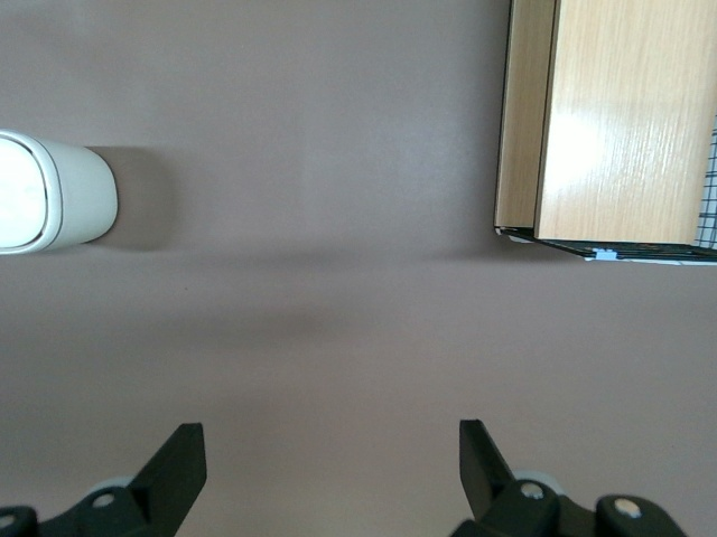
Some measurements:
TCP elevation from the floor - 0.439 metres
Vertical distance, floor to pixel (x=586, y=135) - 0.150 metres
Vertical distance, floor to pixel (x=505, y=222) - 0.021 metres
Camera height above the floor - 0.583 metres
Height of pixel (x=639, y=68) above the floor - 0.149 metres
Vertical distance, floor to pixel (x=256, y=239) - 0.000 metres
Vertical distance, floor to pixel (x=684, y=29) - 0.148 metres
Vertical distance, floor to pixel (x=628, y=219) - 0.150 metres
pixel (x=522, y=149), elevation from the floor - 0.030 metres
